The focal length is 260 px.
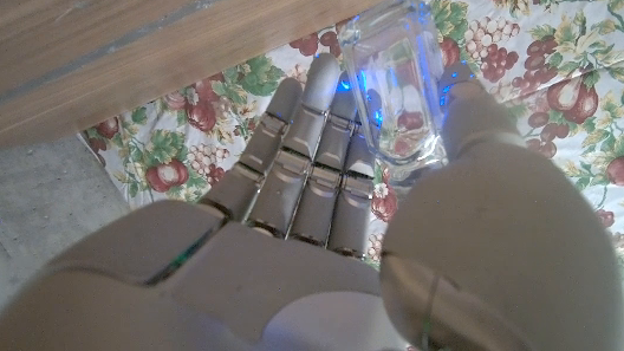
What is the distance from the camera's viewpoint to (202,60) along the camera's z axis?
420mm

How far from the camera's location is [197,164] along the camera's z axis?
1.956 ft

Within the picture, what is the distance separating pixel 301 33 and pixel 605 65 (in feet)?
1.73

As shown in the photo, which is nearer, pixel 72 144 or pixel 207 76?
pixel 207 76

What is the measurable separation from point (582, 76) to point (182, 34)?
24.40 inches

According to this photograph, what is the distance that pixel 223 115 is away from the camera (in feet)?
1.83

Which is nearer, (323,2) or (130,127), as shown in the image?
(323,2)

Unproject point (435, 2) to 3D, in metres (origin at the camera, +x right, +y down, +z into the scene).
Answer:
(0.215, -0.276, 0.435)

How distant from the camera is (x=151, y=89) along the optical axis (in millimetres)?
476

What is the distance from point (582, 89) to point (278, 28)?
526 mm

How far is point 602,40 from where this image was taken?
0.39 m

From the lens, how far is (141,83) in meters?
0.42

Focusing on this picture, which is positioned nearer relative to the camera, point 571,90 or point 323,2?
point 323,2

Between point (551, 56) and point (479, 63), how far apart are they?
4.74 inches

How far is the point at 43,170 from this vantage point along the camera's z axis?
1.889ft

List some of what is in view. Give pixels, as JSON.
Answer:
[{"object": "clear glass salt shaker", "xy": [397, 85]}]

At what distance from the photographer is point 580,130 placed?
0.43 meters

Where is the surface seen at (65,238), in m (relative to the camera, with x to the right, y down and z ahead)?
(-0.472, 0.113, 0.575)
